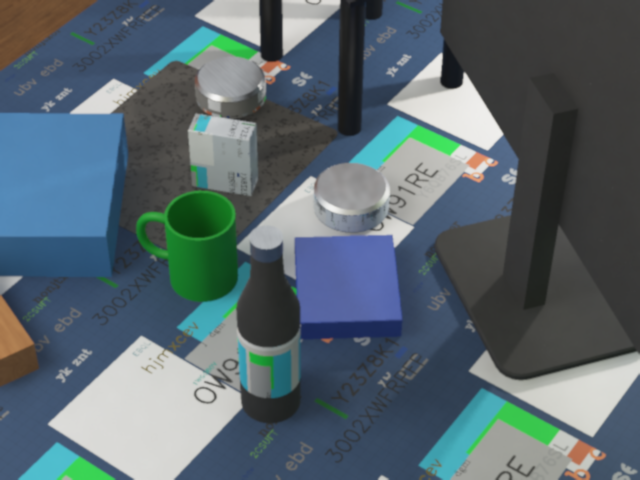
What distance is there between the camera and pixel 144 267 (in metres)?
1.616

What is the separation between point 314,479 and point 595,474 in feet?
0.885

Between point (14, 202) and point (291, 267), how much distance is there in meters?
0.305

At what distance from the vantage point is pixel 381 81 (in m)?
1.841

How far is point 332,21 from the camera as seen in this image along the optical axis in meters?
1.926

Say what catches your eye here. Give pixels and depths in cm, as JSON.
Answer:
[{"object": "box", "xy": [347, 287], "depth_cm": 156.0}, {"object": "monitor", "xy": [554, 182], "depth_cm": 143.7}]

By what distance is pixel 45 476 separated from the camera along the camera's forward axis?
4.665ft

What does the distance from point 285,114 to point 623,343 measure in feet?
1.678

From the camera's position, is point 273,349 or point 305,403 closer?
point 273,349

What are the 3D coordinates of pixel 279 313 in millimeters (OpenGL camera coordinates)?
(-37, -67, -1365)

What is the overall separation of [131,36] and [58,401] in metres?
0.592

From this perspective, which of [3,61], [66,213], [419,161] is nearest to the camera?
[66,213]

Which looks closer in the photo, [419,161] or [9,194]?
[9,194]

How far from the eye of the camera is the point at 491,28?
5.076ft

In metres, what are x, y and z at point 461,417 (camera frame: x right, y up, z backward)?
(0.140, -0.176, -1.475)

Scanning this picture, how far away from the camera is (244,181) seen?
168.0 cm

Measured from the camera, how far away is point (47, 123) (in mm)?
1684

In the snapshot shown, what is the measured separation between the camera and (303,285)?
156.2 centimetres
